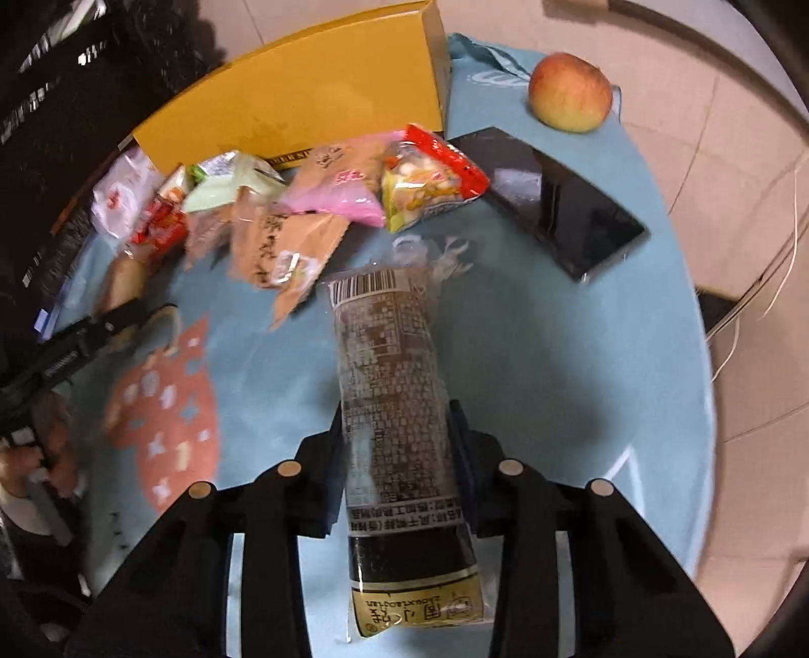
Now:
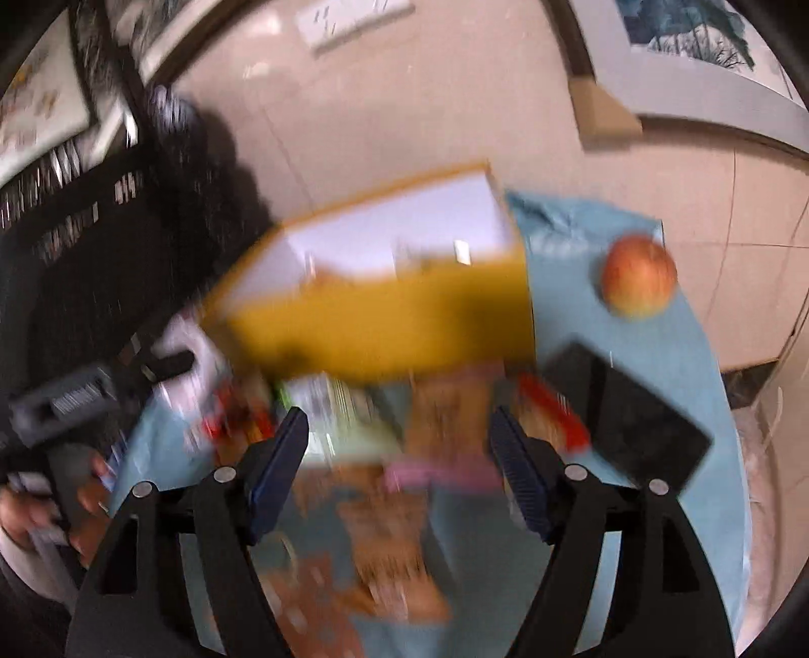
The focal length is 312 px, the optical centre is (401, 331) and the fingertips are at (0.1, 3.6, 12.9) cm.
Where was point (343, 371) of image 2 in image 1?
[255, 149]
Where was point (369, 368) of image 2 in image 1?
[279, 142]
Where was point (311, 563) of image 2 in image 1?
[191, 326]
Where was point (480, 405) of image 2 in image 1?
[371, 155]
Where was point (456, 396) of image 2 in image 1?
[349, 147]
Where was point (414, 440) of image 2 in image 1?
[301, 181]
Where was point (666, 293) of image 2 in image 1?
[596, 104]
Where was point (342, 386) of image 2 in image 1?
[249, 155]
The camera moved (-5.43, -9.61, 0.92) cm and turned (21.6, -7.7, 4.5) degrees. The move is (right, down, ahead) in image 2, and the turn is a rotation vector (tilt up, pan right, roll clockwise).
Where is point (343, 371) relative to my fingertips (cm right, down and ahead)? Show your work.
Match in image 1: (255, 149)
Lens distortion: too large to triangulate
Depth by eye ≈ 28.0 cm
Right of the camera = (x - centre x) × depth / focal length = (343 - 401) × 28.0 / 312 = -5.2 cm
Down from the camera = (y - centre y) × depth / focal length = (371 - 331) × 28.0 / 312 = 3.6 cm
Offset = (right, down, depth) - fingertips = (-5.2, 3.6, 28.0) - (0.1, 3.6, 12.9) = (-5.3, 0.0, 15.1) cm
If I closed now, would that point be between the fingertips? no
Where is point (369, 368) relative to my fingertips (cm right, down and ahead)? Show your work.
Match in image 1: (279, 142)
Lens distortion: too large to triangulate
Depth by eye ≈ 26.8 cm
Right of the camera = (x - centre x) × depth / focal length = (369 - 401) × 26.8 / 312 = -2.7 cm
Down from the camera = (y - centre y) × depth / focal length = (368 - 331) × 26.8 / 312 = 3.2 cm
Offset = (right, down, depth) - fingertips = (-2.7, 3.2, 26.8) - (0.1, 3.6, 12.9) = (-2.8, -0.4, 13.9) cm
If I closed now, would that point be between the fingertips? no
